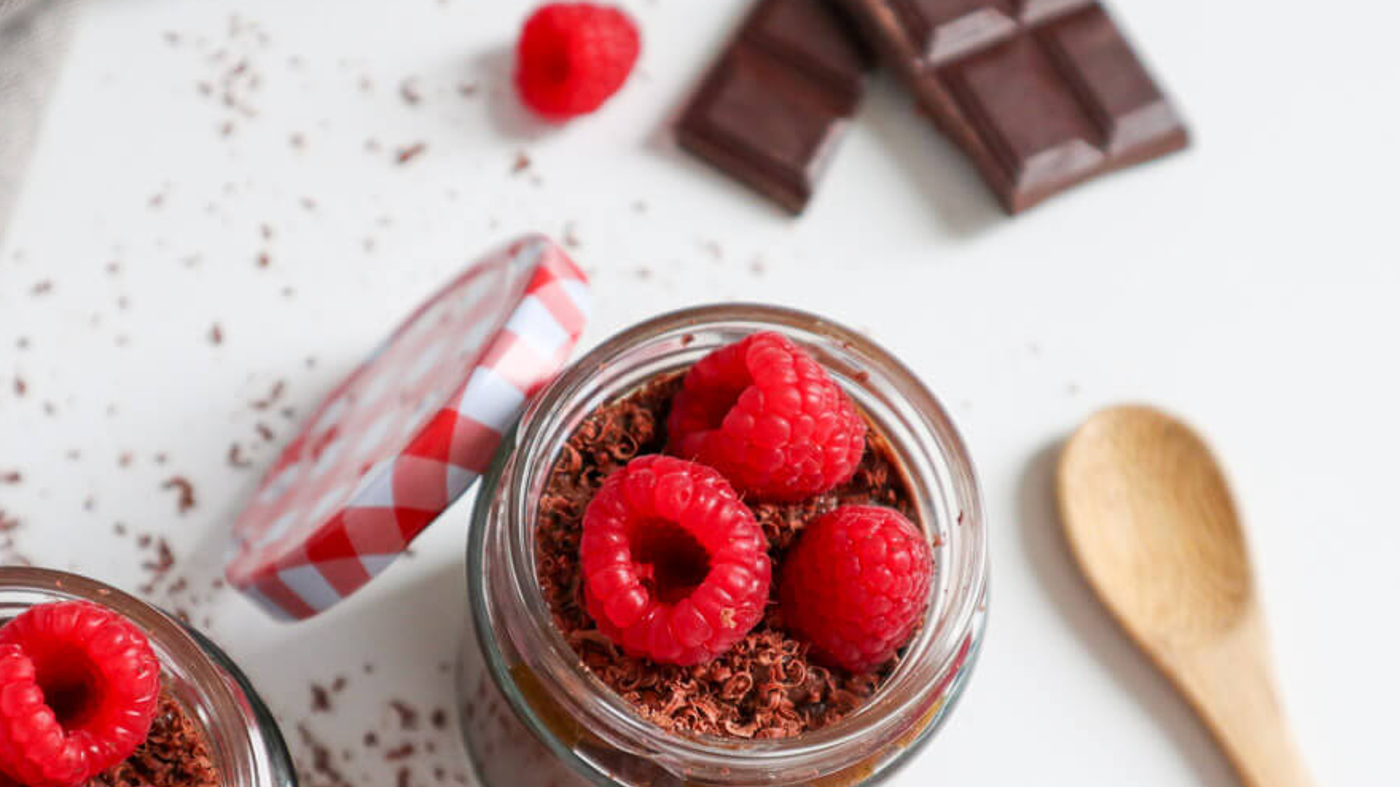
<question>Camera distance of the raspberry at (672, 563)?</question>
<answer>about 29.4 centimeters</answer>
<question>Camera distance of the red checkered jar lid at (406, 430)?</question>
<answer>about 32.1 centimeters</answer>
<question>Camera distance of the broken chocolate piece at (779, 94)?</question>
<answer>about 38.7 centimeters</answer>
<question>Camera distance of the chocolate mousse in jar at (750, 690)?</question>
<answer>about 29.8 centimeters</answer>
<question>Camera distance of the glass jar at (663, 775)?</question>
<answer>about 30.4 centimeters</answer>
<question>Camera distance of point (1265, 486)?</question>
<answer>about 39.0 centimeters</answer>
